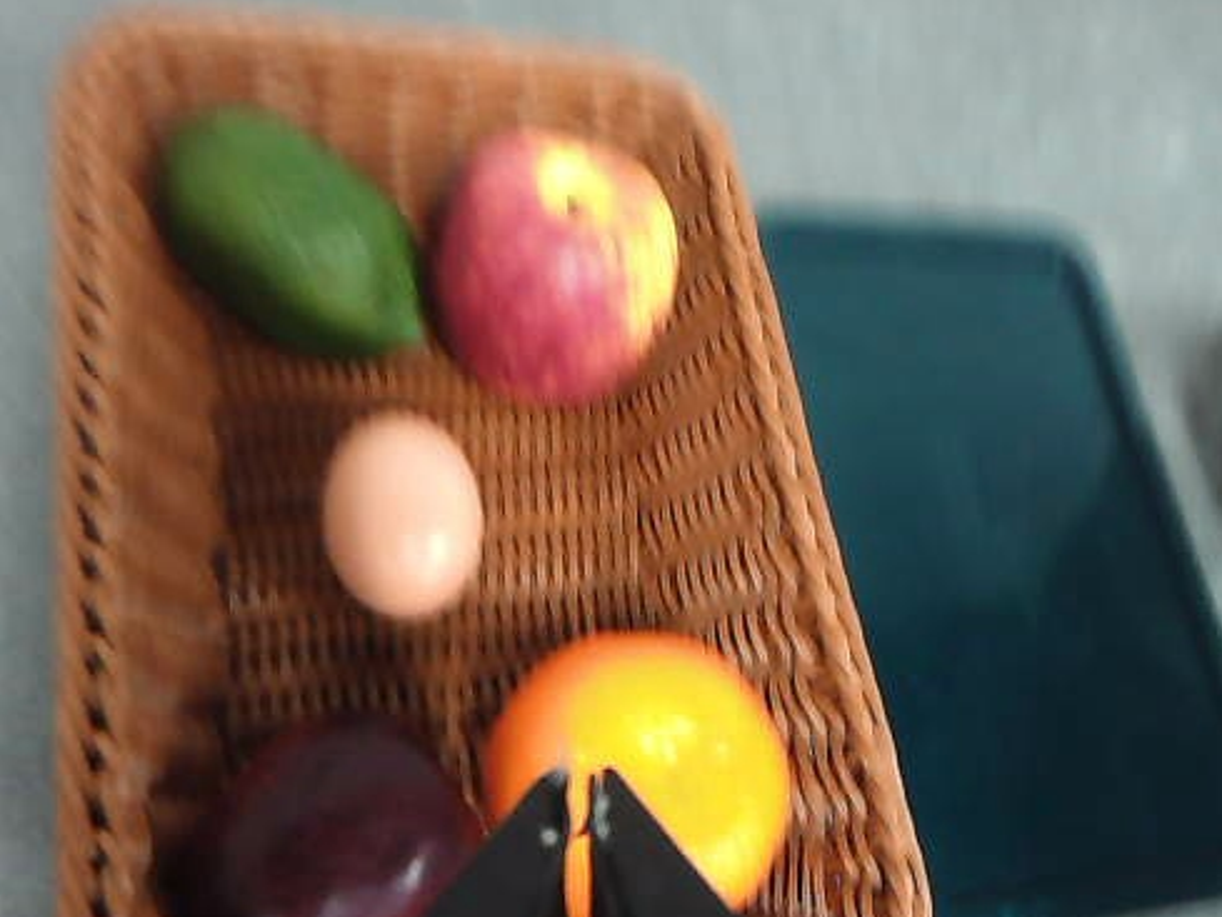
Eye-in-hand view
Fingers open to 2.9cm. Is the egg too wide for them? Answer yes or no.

Yes

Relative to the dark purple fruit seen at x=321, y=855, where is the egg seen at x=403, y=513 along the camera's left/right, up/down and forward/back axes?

0.8cm right / 7.3cm up / 5.7cm forward

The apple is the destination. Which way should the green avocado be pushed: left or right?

Right

